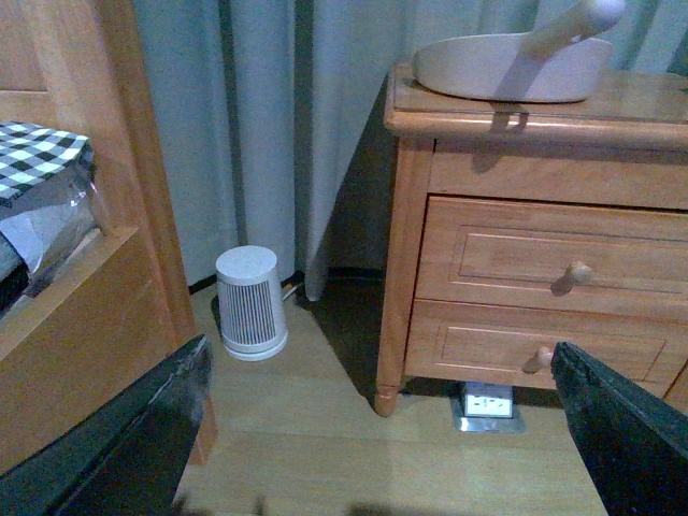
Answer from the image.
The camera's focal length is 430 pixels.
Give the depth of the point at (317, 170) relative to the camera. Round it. Approximately 76 cm.
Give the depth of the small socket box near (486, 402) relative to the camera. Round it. Approximately 69 cm.
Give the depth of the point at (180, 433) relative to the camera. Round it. Approximately 8 cm.
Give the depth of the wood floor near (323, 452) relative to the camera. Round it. Approximately 66 cm.
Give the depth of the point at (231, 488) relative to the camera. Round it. Approximately 61 cm.
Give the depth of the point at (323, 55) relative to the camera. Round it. Approximately 66 cm.
